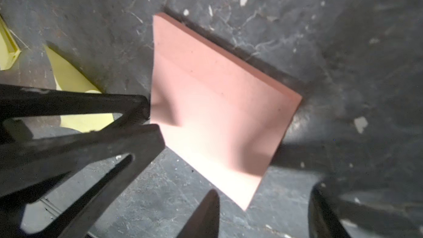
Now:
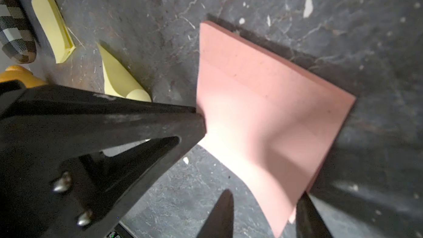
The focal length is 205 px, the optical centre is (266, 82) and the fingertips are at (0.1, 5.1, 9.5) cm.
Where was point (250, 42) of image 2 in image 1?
[196, 34]
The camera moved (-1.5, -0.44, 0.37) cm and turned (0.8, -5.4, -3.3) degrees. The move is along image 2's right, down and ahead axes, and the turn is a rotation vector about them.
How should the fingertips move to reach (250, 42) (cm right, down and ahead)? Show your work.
Match in image 1: (196, 34)
Lens distortion: small
Corrected for the turn = (196, 34) rotated by (-0.8, 5.4, 3.3) degrees = (220, 35)
Shift in x = 220 - 250 = -30 px
Pixels from centre = 220 - 266 = -46 px
Depth = (focal length * move right - pixels from centre * move ahead) / shift = (205 * (-1.5) - (-46) * 0.37) / (-30) = (-307.5 - (-17.02)) / (-30) = -290.48 / (-30) = 9.7 cm
Right of the camera = (x - centre x) * depth / focal length = (250 - 266) * 9.7 / 205 = -0.8 cm
Down from the camera = (y - centre y) * depth / focal length = (42 - 82) * 9.7 / 205 = -1.9 cm
From the fingertips = (right, down, depth) - fingertips = (-0.8, -1.9, 9.7) - (0.1, 5.1, 9.5) = (-0.9, -7.0, 0.2) cm
Between the fingers? no
